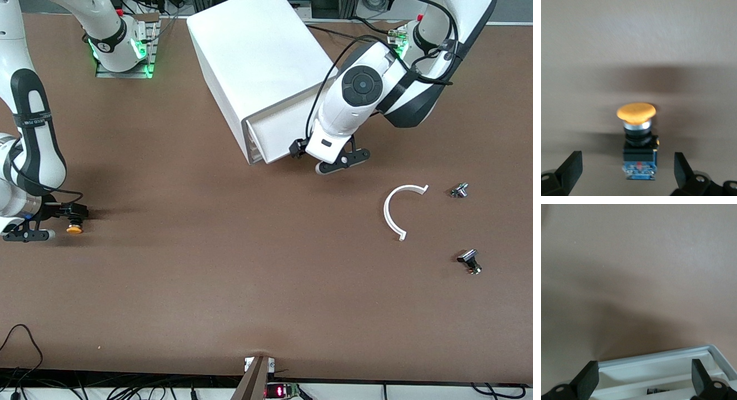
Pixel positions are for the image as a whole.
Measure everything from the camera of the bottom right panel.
Up or down relative to the camera picture to get the arm pointing at the drawer at (667, 365)? Answer in a sentence.
=> Shift down.
Sideways move to line up with the drawer at (667, 365), please. Roughly is fine. Tell me briefly.
=> 3 centimeters to the right, more or less.
How far is the drawer at (667, 365) in front of your fingers, counting only the direction they point? Roughly is fine. Tell me briefly.
=> Something like 17 centimeters.
